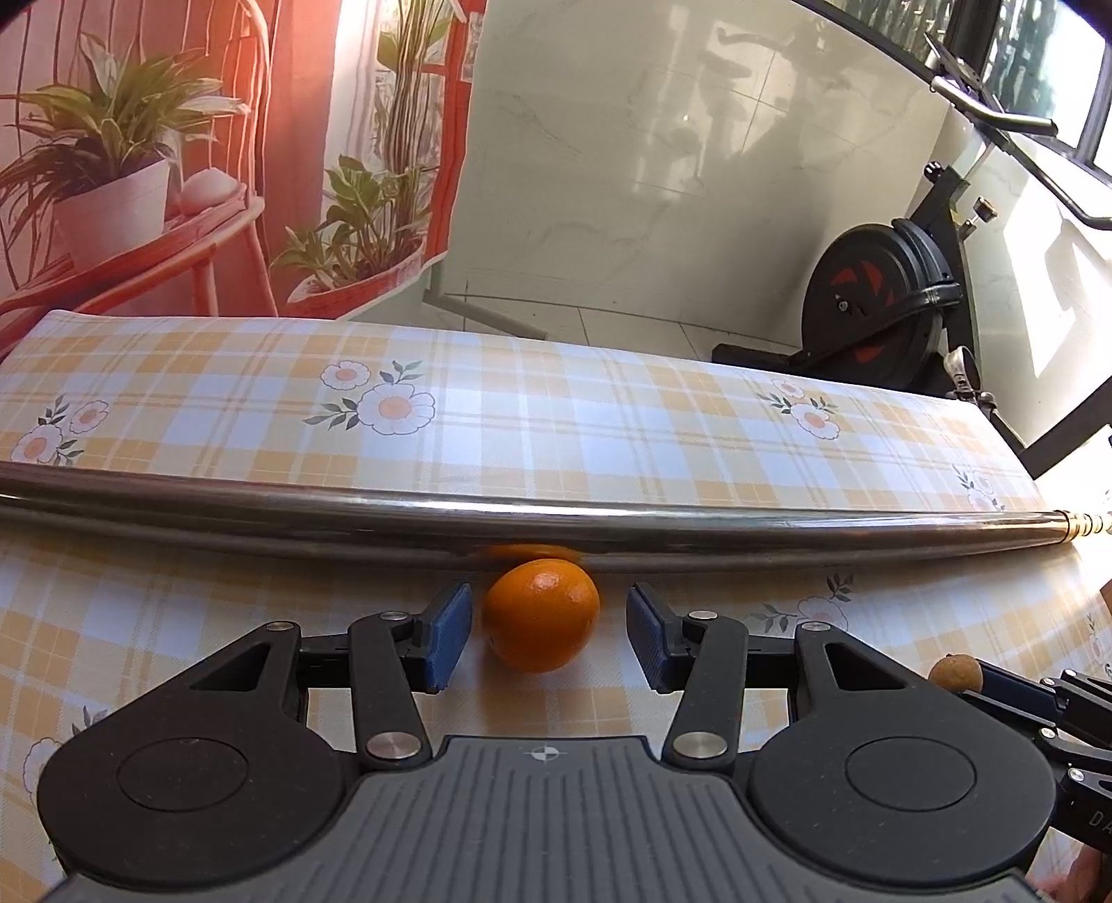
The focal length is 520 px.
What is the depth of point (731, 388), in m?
0.324
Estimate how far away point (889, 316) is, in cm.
89.6
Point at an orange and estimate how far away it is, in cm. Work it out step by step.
Pixel: (542, 609)
Edge pixels: (498, 656), (583, 571)
Size in the image = √((583 − 498)² + (656 − 571)²) = 120 px
Physical size ≈ 3.8 cm
Depth = focal length × physical size ÷ size in the image = 520 × 3.8 ÷ 120 = 16.5 cm
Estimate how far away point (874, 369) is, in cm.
97.3
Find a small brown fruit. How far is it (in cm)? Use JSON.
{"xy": [955, 672], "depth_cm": 14.5}
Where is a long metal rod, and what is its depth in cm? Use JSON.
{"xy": [260, 519], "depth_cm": 16.2}
